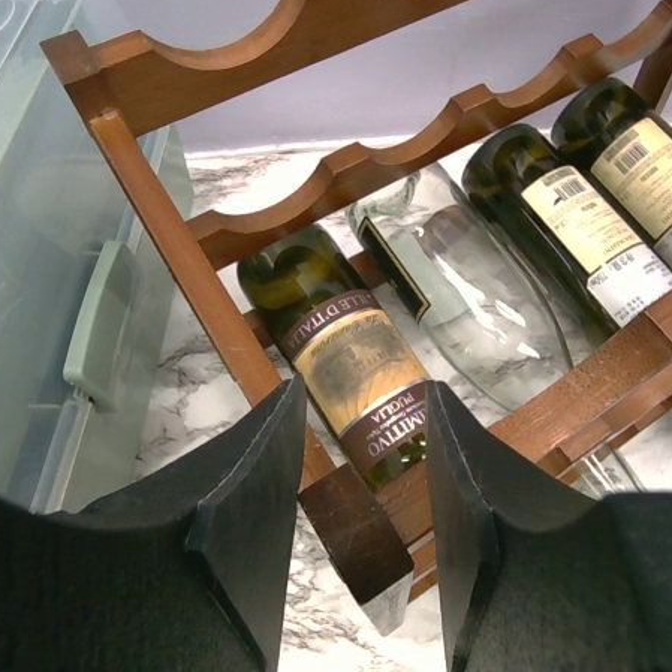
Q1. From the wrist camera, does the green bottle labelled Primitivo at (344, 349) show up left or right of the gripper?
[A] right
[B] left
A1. [B] left

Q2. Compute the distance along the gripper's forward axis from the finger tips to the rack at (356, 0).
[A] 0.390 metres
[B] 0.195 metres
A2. [B] 0.195 metres

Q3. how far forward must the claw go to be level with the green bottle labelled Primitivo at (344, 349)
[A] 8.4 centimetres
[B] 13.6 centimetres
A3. [B] 13.6 centimetres

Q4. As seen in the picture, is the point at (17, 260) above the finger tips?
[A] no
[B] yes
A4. [B] yes

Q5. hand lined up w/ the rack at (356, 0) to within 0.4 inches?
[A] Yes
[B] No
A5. [B] No

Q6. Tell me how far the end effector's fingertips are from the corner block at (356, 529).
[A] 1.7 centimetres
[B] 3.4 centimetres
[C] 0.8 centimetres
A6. [B] 3.4 centimetres

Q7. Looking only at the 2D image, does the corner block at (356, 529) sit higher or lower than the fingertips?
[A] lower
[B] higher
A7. [A] lower

